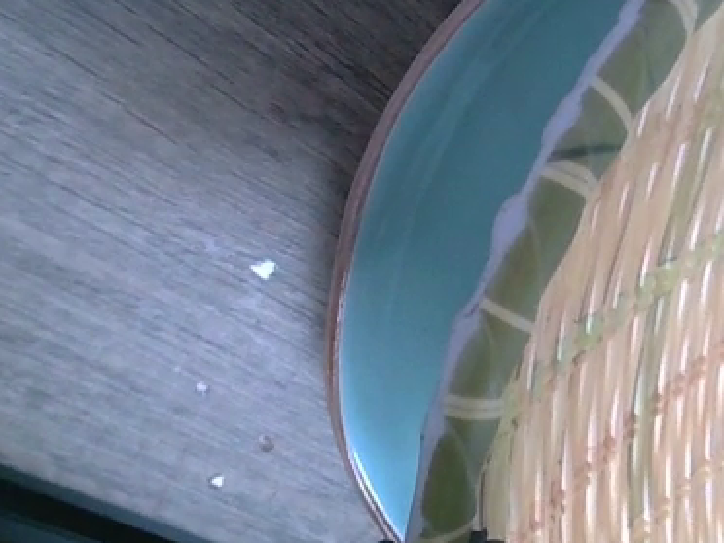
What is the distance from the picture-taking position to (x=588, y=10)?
13.2cm

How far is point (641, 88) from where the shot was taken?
3.32 inches

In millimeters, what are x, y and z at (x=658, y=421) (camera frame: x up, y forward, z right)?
(-29, 142, 57)

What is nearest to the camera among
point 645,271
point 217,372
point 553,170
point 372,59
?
point 553,170

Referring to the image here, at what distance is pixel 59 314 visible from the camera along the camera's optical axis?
6.29 inches

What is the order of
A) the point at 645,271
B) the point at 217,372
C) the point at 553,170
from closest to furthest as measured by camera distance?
the point at 553,170, the point at 645,271, the point at 217,372

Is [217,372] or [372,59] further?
[217,372]

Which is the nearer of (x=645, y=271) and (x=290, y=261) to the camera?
(x=645, y=271)

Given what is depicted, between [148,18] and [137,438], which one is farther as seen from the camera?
[137,438]

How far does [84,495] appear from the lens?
0.581ft

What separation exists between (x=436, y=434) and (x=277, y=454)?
0.107m

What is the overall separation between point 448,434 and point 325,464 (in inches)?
4.32

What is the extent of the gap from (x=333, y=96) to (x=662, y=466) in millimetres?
98

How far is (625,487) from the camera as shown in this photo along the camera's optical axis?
141 mm

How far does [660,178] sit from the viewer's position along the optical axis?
0.397ft

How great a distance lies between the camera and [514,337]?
81 mm

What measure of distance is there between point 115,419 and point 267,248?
0.170 feet

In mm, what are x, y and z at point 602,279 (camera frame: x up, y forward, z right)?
(-1, 123, 40)

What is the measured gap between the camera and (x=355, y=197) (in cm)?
14.4

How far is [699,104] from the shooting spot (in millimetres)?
118

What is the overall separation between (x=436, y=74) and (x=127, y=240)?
0.070 meters

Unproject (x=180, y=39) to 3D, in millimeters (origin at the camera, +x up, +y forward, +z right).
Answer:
(42, 143, -33)
